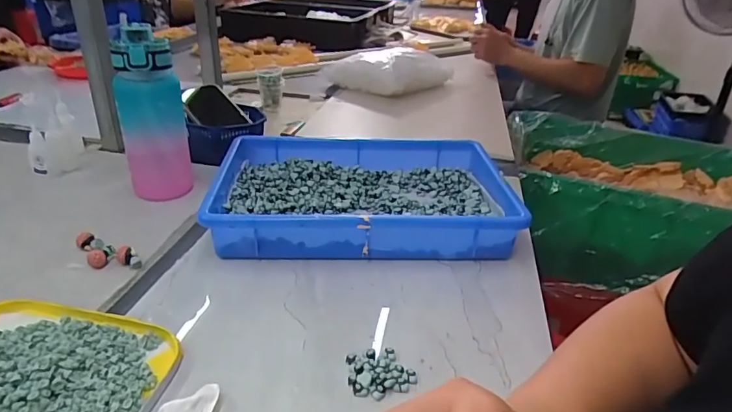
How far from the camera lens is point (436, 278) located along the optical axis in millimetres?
539

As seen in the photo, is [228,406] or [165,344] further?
[165,344]

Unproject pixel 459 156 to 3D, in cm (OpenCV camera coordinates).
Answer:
(14.3, -7.7, 73.5)

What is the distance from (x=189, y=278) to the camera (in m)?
0.512

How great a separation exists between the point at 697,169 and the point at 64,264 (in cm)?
135.5

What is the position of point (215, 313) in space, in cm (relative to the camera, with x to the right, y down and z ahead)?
(-14.7, 10.5, 46.5)

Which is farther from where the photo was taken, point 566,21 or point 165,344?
point 566,21

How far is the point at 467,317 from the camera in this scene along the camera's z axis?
0.476m

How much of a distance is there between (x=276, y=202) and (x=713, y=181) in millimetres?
1094

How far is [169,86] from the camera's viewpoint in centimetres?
60.2

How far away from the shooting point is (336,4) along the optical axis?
197.6cm

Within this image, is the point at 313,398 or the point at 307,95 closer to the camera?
the point at 313,398

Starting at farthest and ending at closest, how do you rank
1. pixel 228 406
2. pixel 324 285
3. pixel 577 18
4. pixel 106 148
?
pixel 577 18, pixel 106 148, pixel 324 285, pixel 228 406

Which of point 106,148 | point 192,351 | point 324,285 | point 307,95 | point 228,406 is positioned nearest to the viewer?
point 228,406

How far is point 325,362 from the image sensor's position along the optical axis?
41.9 cm

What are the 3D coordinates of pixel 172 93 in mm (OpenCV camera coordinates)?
(-248, -144, 610)

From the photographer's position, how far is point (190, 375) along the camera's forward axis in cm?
39.6

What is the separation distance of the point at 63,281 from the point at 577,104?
1358mm

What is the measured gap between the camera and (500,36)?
4.683 ft

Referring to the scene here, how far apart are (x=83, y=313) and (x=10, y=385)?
0.089 m

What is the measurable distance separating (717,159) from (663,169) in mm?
127

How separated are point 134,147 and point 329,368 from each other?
1.308 ft

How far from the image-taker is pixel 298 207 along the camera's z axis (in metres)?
0.627
